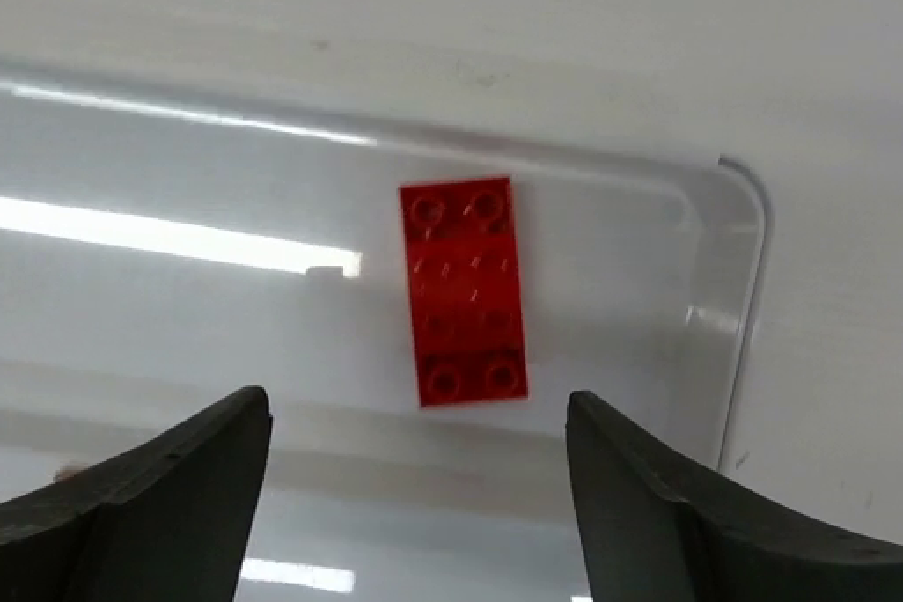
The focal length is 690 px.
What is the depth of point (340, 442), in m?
0.21
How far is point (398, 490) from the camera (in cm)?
21.6
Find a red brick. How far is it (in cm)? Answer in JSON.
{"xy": [463, 291], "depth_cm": 19.1}
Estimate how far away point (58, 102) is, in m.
0.20
